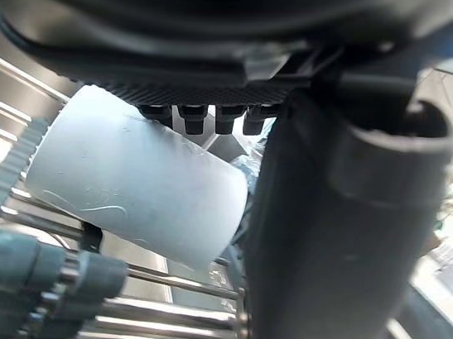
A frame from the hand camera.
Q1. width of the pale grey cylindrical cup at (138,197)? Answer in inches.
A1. About 2.2 inches.

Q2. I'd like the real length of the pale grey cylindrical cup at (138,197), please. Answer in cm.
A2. 9.9 centimeters or so.

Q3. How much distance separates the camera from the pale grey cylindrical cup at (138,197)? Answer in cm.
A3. Its depth is about 11.3 centimeters.

